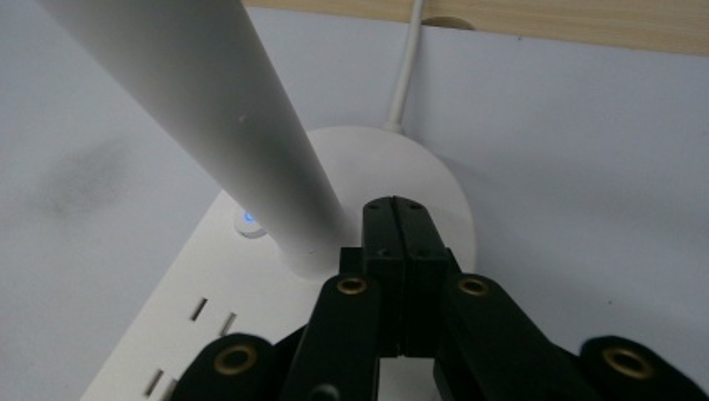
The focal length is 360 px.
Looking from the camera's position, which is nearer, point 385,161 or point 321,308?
point 321,308

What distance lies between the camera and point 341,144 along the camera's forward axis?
5.58 inches

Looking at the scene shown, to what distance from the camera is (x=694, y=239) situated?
125mm

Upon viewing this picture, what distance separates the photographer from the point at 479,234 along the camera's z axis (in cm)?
14.3

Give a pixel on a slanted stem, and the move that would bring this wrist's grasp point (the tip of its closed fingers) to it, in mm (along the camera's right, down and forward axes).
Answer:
(209, 107), offset (-31, -21, -56)

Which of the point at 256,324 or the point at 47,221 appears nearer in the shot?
the point at 256,324

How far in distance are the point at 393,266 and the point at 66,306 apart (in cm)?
17.6

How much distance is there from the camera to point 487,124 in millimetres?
167

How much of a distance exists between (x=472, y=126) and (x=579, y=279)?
79 millimetres

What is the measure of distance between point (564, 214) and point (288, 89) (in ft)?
0.502

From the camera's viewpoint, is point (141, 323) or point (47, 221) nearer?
point (141, 323)

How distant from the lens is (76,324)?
0.162 metres

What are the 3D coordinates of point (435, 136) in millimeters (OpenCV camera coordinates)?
(38, -30, 170)

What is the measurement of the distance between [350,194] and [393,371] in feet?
0.201

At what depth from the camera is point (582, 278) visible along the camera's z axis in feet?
0.418

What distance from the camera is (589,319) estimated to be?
121 millimetres

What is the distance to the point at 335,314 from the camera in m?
0.061

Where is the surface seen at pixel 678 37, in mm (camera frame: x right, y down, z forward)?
(152, -76, 170)
